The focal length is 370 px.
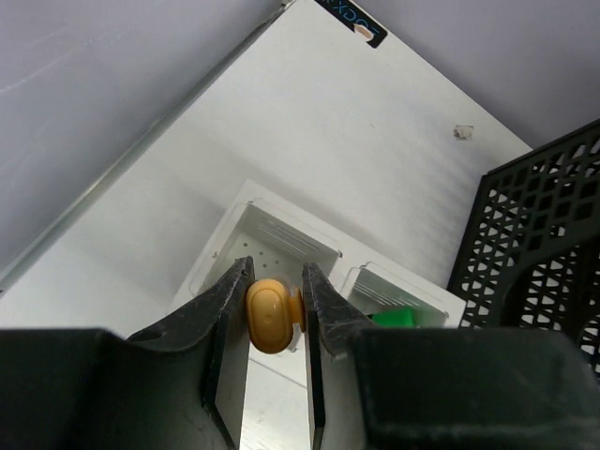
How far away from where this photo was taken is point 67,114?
29.6cm

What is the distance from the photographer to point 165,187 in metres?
0.377

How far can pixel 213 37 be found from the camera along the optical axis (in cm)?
41.1

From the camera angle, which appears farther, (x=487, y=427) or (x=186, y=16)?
(x=186, y=16)

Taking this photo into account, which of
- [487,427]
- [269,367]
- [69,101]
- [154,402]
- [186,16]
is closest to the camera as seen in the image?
[487,427]

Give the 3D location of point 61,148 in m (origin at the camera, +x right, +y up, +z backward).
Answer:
(-0.202, 0.070, -0.317)

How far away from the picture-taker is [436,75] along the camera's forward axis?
0.476m

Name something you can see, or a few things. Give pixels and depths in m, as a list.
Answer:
- white organizer (281, 231): 0.277 m
- far-edge label (352, 19): 0.468 m
- orange highlighter (271, 318): 0.116 m

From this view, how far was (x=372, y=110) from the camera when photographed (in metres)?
0.446

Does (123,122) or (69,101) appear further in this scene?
(123,122)

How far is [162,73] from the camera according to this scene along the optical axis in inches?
14.75

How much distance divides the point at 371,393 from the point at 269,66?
44.8 centimetres

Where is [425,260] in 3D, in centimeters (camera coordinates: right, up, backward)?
(15.0, -3.6, -41.8)

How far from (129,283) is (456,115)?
0.432 metres

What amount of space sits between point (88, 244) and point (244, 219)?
0.581 feet

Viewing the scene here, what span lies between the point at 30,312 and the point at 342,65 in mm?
425

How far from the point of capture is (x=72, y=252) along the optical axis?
1.136 feet

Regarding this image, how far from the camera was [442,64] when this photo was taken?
473 millimetres
